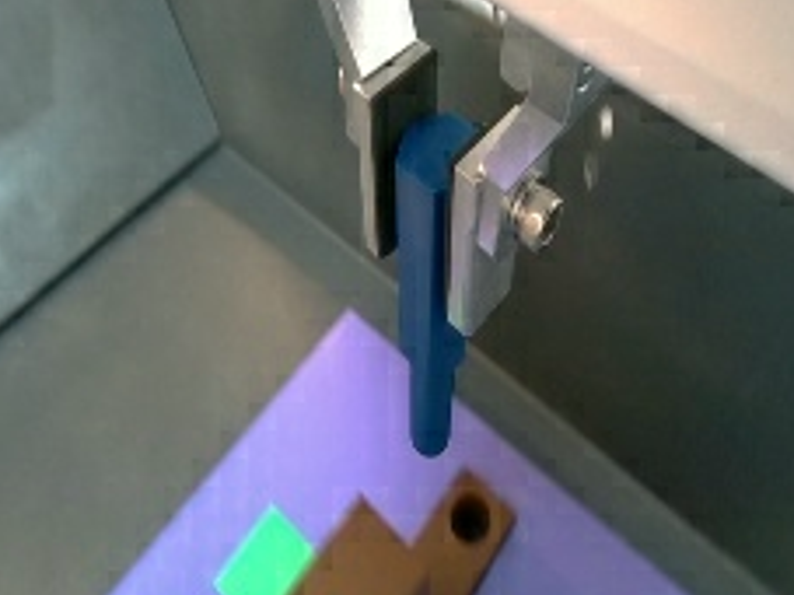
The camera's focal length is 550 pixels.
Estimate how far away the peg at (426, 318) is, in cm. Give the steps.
Actual size ~ 9.7 cm
Edges: (420, 452), (436, 117)
Size in the image = sqrt((436 - 420)**2 + (452 - 117)**2) = 335 px
Depth = focal length * actual size / size in the image = 550 * 9.7 / 335 = 15.9 cm
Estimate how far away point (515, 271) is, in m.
0.33
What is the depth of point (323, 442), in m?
0.28
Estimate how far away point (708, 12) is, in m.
0.06
